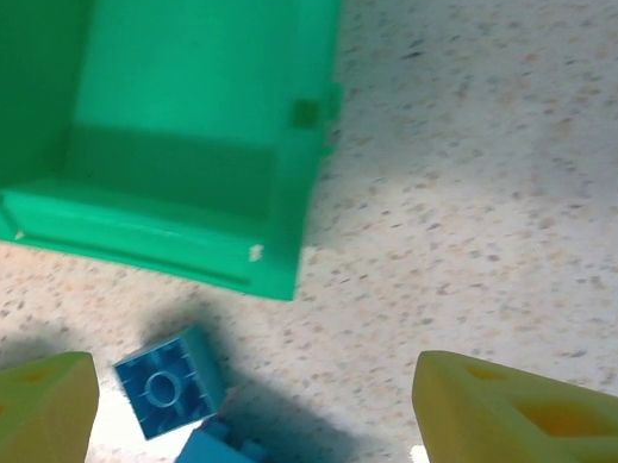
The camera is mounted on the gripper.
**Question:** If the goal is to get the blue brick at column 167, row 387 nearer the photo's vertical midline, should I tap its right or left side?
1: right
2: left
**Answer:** 2

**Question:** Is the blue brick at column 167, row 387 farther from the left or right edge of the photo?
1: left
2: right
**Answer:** 2

